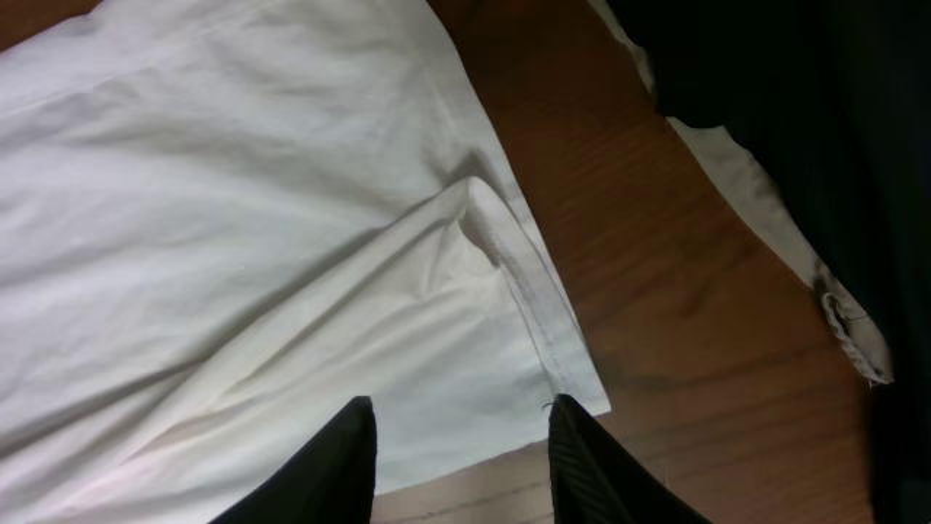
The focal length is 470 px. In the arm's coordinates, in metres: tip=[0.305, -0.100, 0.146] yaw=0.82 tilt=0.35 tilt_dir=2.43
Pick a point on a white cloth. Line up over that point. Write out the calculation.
White cloth: at (277, 259)
Where the gripper would land: (466, 302)
Gap right in the picture ≈ -0.101 m
Gap up in the picture ≈ 0.022 m
Picture right, in the arm's axes = (cos(yaw), sin(yaw)) = (cos(0.82), sin(0.82)) = (0.682, 0.731)
Picture up, in the arm's axes = (-sin(yaw), cos(yaw)) = (-0.731, 0.682)
Move = gap right × picture right + gap up × picture up = -0.101 × (0.682, 0.731) + 0.022 × (-0.731, 0.682) = (-0.085, -0.059) m
New position = tip + move = (0.305, -0.100) + (-0.085, -0.059) = (0.220, -0.159) m
Length of the move = √((-0.085)² + (-0.059)²) = 0.103 m
Lined up before moving (within 0.02 m)? 0.103 ≥ 0.02, so no
